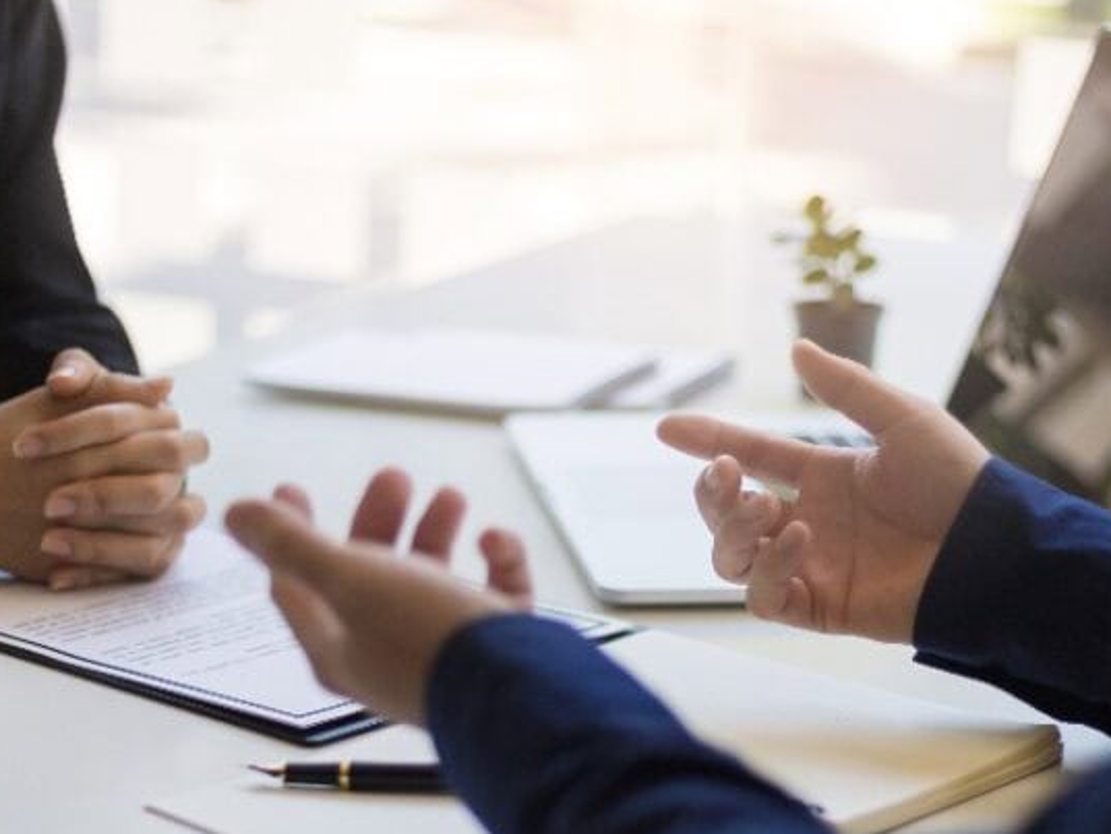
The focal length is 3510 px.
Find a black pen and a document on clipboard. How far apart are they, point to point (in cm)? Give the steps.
Black pen: pixel (358, 777), depth ≈ 127.7 cm
Document on clipboard: pixel (154, 636), depth ≈ 143.7 cm
Offset across the image ≈ 10.7 cm
Depth offset = 143.7 − 127.7 = 16.0 cm
Total distance = √(offset across the image² + depth offset²) = √(10.7² + 16.0²) = 19.2 cm
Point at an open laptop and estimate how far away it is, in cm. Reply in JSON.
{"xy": [1043, 334], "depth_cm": 172.3}
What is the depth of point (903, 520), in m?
1.388
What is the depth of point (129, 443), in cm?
151.3
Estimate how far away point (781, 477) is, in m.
1.434
